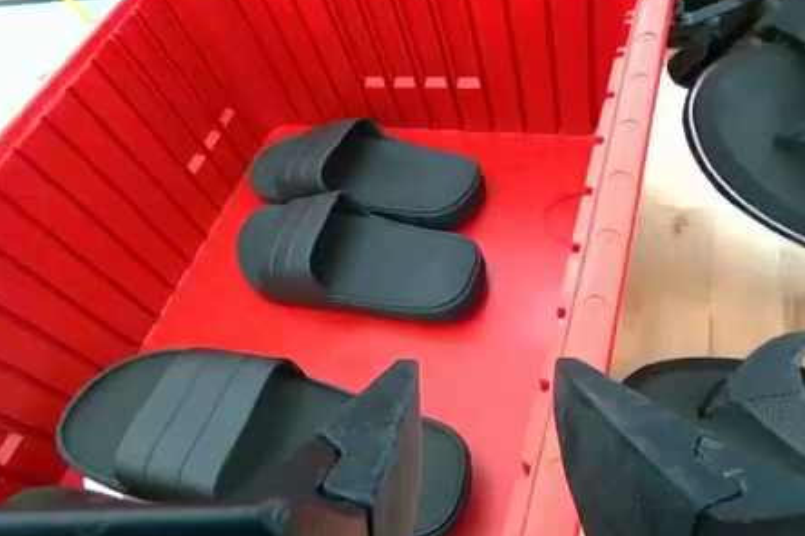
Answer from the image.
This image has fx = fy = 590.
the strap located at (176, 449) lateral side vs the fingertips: left
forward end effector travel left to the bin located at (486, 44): 16.0 inches
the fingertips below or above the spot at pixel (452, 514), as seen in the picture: above
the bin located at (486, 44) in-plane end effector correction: right: 1.2 inches, up: 2.7 inches
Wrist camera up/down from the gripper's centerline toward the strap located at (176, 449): down
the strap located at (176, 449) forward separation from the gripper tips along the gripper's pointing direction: 7.2 inches
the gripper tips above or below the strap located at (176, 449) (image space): above
